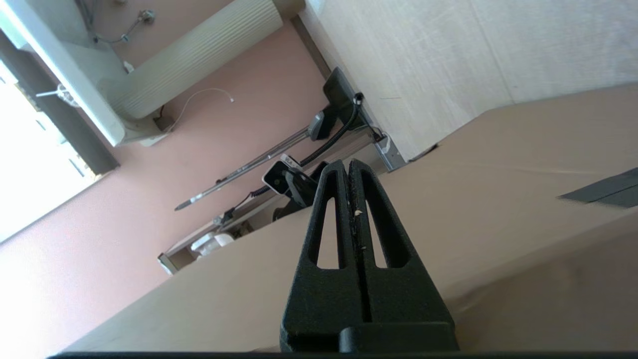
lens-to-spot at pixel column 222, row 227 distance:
1.40 m
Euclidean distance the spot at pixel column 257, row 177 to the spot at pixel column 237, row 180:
0.10 m
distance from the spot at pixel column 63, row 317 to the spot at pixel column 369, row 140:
1.74 m
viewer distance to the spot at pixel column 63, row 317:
1.60 m
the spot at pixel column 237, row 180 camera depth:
1.52 m
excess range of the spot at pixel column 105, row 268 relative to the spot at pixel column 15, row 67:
0.28 m
